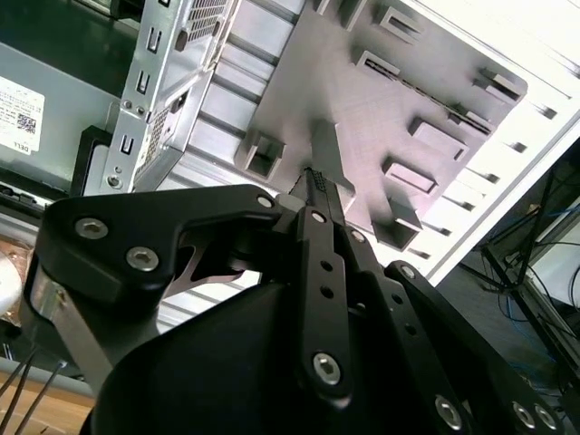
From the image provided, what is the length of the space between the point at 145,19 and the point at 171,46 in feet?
0.051

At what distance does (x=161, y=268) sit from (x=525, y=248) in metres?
1.489

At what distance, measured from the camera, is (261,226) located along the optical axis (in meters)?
0.117

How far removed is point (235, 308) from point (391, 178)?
12.53 inches

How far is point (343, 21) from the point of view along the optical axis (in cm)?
28.9

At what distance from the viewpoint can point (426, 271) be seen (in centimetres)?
45.5

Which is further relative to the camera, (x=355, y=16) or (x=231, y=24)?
(x=231, y=24)

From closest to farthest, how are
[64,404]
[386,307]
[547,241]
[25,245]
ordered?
[386,307], [25,245], [64,404], [547,241]

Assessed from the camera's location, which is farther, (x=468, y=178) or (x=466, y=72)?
(x=468, y=178)

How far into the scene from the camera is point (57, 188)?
230 millimetres

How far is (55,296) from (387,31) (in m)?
0.320

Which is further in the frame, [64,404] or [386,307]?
[64,404]

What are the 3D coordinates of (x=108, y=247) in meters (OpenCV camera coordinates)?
(-0.038, 0.007, 0.075)

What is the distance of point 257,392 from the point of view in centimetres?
6.3

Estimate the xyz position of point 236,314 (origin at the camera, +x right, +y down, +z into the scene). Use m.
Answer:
(-0.011, 0.022, 0.078)

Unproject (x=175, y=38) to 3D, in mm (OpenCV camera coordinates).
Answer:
(-56, -86, 175)

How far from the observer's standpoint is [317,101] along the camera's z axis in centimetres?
34.3

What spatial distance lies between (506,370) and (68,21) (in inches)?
14.84

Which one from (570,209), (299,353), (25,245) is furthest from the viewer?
(570,209)

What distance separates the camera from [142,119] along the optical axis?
191 mm

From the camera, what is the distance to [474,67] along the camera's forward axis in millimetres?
320

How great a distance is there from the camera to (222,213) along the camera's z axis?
103 mm

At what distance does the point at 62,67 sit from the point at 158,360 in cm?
19.9
